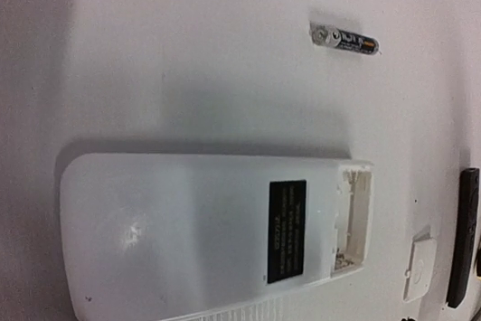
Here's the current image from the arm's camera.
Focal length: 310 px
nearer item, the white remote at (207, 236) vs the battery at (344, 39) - the white remote
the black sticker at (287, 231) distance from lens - 11 centimetres
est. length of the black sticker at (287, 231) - 4 centimetres
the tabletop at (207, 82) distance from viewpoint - 11 centimetres
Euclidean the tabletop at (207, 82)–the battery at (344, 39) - 7 centimetres
